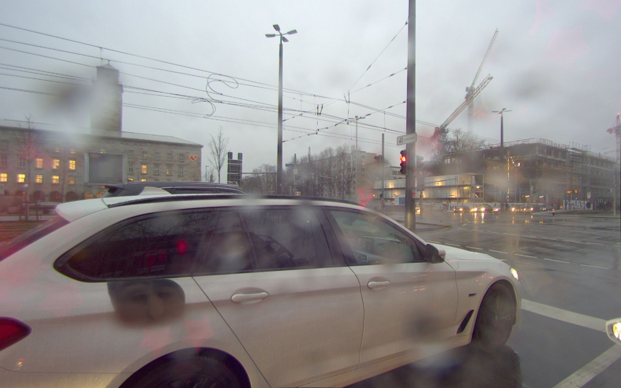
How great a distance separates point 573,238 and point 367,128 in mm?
8900

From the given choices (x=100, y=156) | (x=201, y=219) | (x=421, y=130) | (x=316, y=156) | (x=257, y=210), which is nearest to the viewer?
(x=201, y=219)

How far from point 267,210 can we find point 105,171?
5373 cm

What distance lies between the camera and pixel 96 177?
4617 cm

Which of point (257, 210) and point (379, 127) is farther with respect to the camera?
point (379, 127)

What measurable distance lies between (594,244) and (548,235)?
2064mm

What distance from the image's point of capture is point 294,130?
2310cm

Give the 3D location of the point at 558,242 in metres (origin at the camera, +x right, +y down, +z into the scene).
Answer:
(8.14, 1.48, 10.58)

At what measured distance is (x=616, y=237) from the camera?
1171cm

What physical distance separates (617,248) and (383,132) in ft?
30.0

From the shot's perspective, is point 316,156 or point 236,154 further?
point 236,154

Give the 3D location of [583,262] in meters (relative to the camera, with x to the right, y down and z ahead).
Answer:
(6.24, 1.46, 7.33)

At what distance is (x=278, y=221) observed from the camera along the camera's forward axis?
2300 mm

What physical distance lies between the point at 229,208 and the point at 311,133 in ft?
70.7

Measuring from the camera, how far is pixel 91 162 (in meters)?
45.8

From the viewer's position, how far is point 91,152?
45.9 metres

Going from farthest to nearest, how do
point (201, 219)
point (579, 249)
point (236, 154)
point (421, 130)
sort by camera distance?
1. point (236, 154)
2. point (421, 130)
3. point (579, 249)
4. point (201, 219)

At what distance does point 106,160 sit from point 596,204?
84.7 meters

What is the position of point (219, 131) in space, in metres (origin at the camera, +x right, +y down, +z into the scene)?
(-6.46, -4.31, 21.93)

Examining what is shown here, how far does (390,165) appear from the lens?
1503 cm

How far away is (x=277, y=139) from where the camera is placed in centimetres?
2528

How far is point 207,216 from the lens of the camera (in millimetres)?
2021

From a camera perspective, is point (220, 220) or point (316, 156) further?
point (316, 156)
